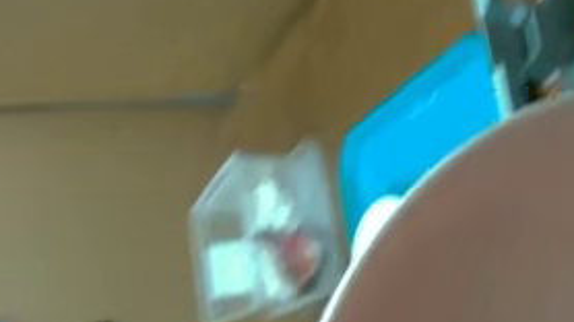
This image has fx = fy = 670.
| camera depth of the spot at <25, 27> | 31.6in |
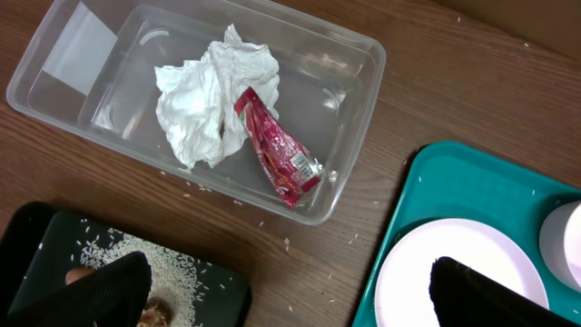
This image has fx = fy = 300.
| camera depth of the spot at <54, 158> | 14.4in |
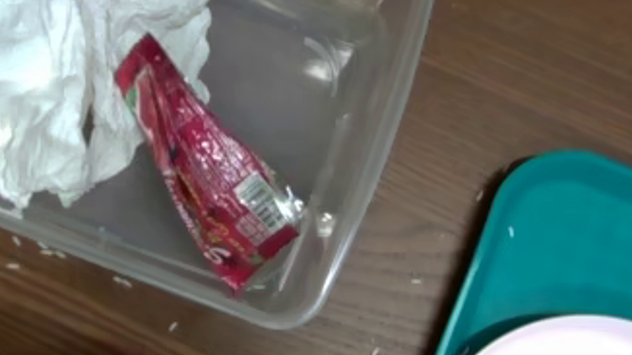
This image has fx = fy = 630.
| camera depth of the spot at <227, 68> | 14.8in |
